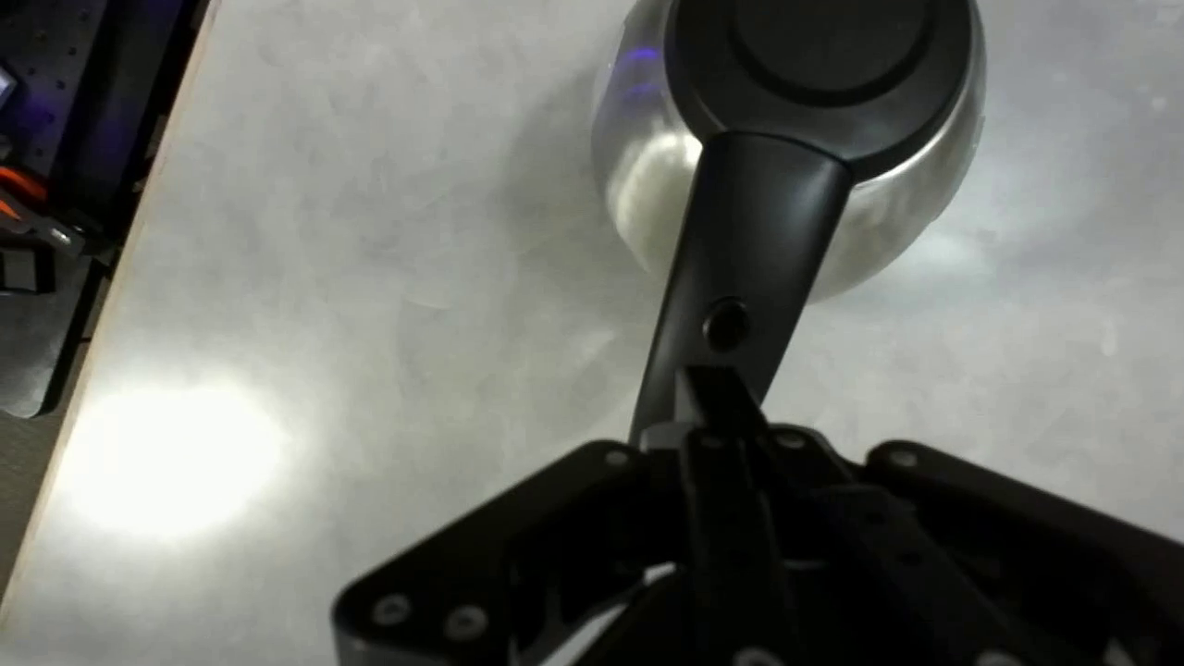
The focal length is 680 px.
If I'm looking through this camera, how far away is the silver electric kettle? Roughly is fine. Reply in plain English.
It's 7 inches away.
